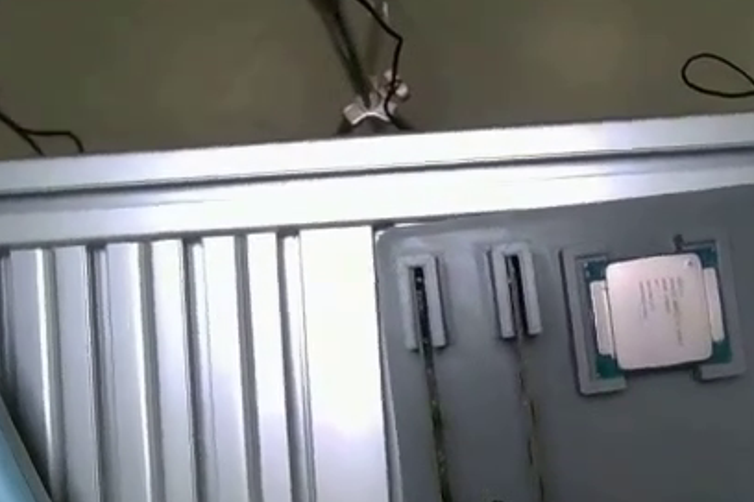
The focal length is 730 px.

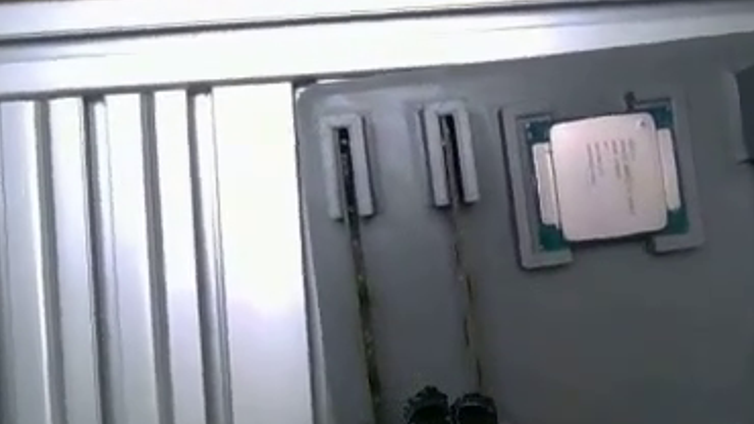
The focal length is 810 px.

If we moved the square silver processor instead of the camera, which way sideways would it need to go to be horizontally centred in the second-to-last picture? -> Left
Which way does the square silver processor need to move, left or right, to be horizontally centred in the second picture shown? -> Left
